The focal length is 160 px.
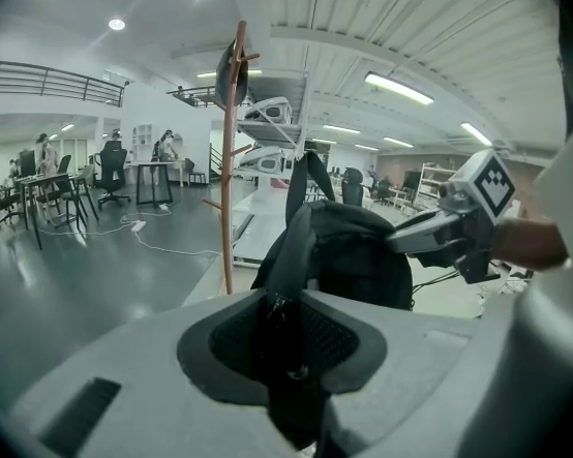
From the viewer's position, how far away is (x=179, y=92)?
12.767 feet

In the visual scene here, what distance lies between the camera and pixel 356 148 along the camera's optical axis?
517.7 centimetres

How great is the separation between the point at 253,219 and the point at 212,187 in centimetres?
236.6

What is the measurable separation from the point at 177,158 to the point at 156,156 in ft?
2.020

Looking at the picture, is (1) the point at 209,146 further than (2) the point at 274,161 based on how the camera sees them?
Yes

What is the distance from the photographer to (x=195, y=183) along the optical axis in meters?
4.001

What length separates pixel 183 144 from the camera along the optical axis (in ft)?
11.705

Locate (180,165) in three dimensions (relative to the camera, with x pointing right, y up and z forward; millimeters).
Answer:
(-2892, 1676, 3498)

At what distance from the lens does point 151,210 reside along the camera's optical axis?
2016 mm

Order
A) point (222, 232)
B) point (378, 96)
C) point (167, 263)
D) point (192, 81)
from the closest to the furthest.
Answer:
1. point (222, 232)
2. point (167, 263)
3. point (378, 96)
4. point (192, 81)

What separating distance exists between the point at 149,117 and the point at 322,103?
16.826 feet

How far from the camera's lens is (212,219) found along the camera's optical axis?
2.053m

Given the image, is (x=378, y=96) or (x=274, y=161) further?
(x=378, y=96)

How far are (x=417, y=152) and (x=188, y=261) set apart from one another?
7388 millimetres

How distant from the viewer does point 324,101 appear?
116.88 inches

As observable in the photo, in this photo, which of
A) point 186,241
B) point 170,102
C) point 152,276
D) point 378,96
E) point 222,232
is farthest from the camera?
point 170,102

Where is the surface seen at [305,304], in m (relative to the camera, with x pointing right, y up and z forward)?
(0.012, -0.049, 0.097)

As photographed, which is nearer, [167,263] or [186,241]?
[167,263]

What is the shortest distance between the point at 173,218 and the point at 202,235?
0.727 meters

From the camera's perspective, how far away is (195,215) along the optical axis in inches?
82.50

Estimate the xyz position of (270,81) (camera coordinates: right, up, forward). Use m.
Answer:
(-0.125, 1.263, 0.989)

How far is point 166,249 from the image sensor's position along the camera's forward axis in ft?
4.158

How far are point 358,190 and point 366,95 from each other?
114.06 inches
